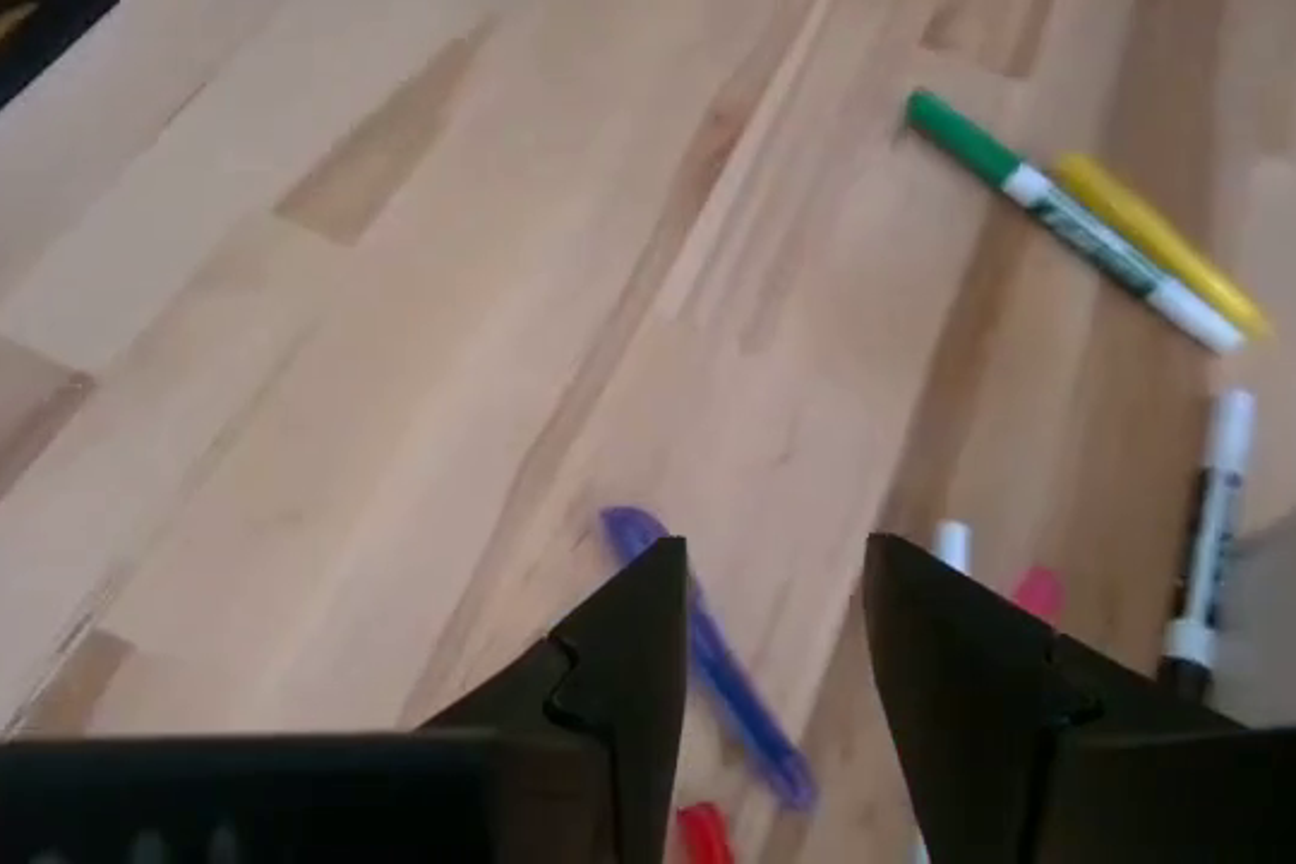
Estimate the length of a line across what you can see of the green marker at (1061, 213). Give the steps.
Real size: about 13.7 cm
Edge pixels: (909, 98), (1238, 347)
Size in the image = sqrt((1238 - 909)^2 + (347 - 98)^2) = 413 px
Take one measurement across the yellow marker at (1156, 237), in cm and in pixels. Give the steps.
Real size: about 8.7 cm
Edge pixels: (1059, 159), (1269, 327)
Size in the image = sqrt((1269 - 1059)^2 + (327 - 159)^2) = 269 px
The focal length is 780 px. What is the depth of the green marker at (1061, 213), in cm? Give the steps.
Depth = focal length * real size / size in the image = 780 * 13.7 / 413 = 25.9 cm
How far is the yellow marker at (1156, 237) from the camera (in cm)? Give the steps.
Depth = focal length * real size / size in the image = 780 * 8.7 / 269 = 25.2 cm
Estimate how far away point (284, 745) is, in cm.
3.6
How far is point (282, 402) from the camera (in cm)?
22.2
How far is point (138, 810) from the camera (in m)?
0.036
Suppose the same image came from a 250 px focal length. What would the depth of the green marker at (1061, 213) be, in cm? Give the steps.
Depth = focal length * real size / size in the image = 250 * 13.7 / 413 = 8.3 cm
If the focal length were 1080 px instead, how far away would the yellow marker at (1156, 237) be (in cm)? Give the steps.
Depth = focal length * real size / size in the image = 1080 * 8.7 / 269 = 34.9 cm
